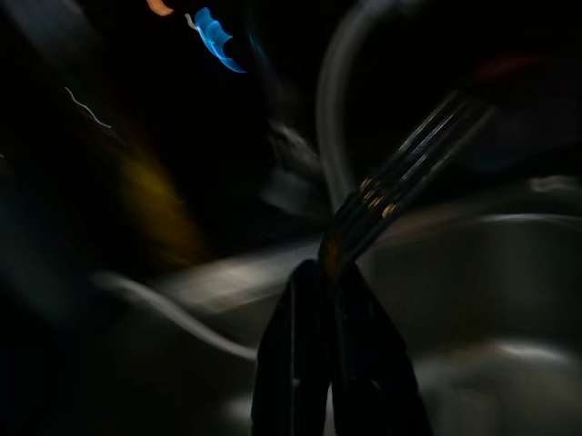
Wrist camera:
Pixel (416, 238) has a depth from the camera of 0.415 m.
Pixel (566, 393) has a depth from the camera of 0.386 m.
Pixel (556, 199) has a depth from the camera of 0.381 m.
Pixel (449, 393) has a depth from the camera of 0.438 m.
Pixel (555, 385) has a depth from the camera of 0.395 m.
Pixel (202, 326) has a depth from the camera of 0.453 m.
